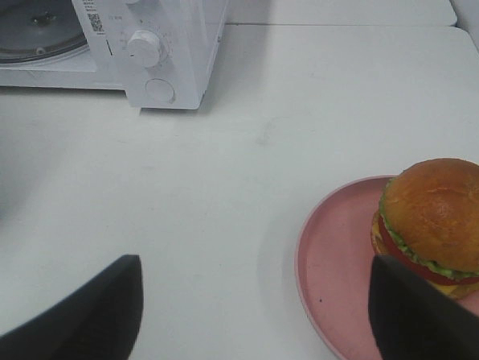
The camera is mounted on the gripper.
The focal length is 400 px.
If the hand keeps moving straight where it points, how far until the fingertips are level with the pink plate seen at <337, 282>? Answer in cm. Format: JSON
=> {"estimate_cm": 21.4}
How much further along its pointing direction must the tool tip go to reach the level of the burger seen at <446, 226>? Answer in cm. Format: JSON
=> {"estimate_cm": 16.9}
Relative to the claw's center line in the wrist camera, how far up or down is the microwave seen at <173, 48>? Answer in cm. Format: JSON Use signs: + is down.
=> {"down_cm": -4.6}
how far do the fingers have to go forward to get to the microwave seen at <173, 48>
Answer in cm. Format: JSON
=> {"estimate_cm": 38.3}
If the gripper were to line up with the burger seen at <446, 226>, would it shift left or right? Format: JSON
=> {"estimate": "right"}
